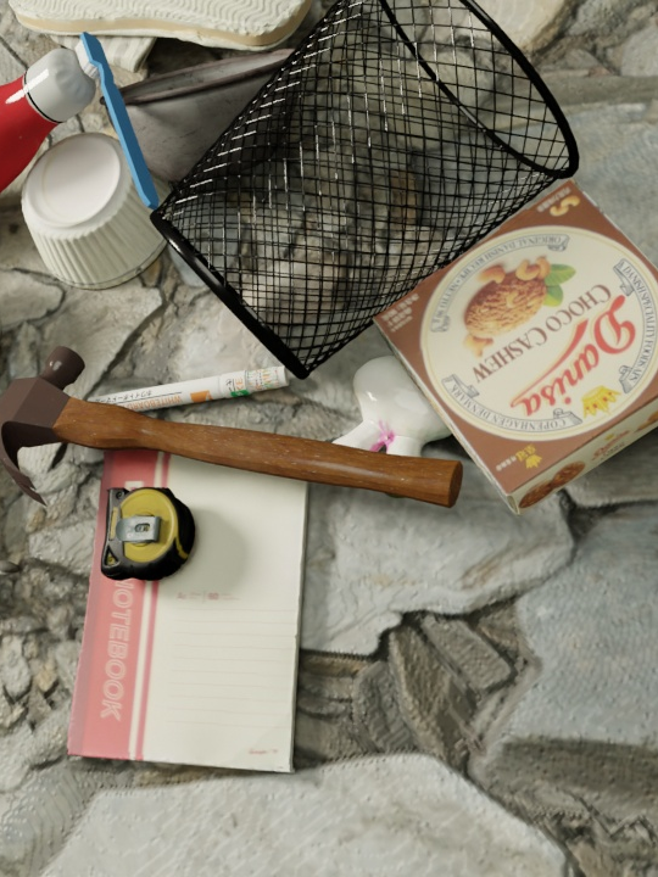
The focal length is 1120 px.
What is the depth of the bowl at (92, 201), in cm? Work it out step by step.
Edge pixels: (58, 141), (123, 283)
Real size: about 11.7 cm
Apparent size = sqrt((123 - 58)^2 + (283 - 141)^2) = 156 px
Distance from the camera = focal length * real size / apparent size = 1120 * 11.7 / 156 = 84.0 cm
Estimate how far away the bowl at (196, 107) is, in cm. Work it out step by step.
Edge pixels: (126, 106), (293, 50)
Real size: about 12.5 cm
Apparent size = sqrt((293 - 126)^2 + (106 - 50)^2) = 176 px
Distance from the camera = focal length * real size / apparent size = 1120 * 12.5 / 176 = 79.5 cm
